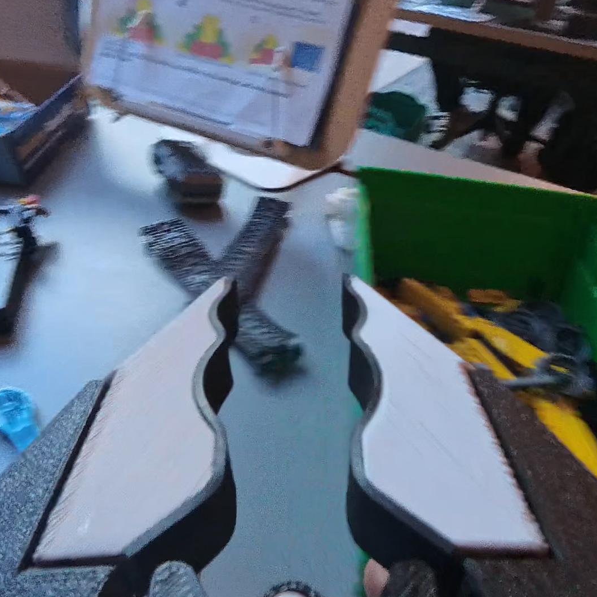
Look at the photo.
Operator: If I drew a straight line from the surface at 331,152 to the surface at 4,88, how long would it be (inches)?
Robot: about 19.3 inches
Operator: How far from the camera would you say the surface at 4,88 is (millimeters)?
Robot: about 641 millimeters
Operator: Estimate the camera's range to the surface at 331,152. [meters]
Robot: about 0.468 meters
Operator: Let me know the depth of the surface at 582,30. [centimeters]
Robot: about 143.7 centimeters
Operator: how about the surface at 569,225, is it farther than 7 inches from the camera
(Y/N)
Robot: Y
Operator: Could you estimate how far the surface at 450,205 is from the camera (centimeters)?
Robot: about 38.6 centimeters
